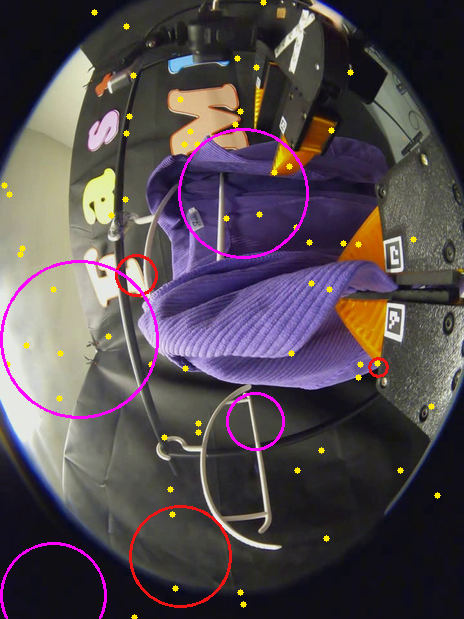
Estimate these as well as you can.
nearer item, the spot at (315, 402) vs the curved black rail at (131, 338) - the curved black rail at (131, 338)
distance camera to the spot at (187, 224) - 0.280 m
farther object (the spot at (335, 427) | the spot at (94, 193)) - the spot at (94, 193)
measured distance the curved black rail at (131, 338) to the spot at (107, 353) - 0.920 m
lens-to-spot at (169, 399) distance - 0.621 m
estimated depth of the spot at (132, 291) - 0.760 m
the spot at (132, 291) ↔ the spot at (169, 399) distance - 0.460 m
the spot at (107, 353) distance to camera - 0.908 m
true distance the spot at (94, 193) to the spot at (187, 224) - 0.716 m
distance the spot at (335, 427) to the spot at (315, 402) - 0.104 m
